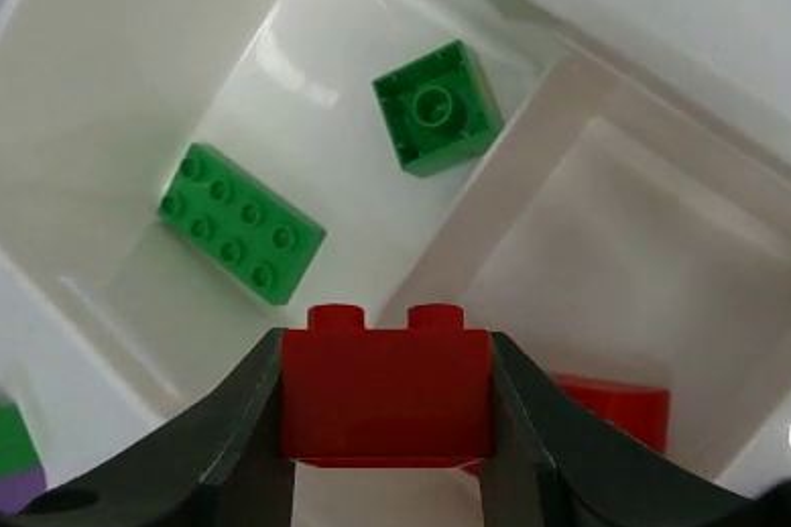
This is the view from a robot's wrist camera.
[request] If the green brick at (216, 204) should be pushed away from the red lego at (375, 397), do the fingers go on its left or right side in the camera image?
[reply] right
[request] A robot reported the green brick at (216, 204) as the more distant object compared with the red lego at (375, 397). Was that report accurate?
[reply] yes
[request] When the green brick at (216, 204) and the red lego at (375, 397) are slid together sideways, which edge of the red lego at (375, 397) makes contact, left or right?
[reply] left
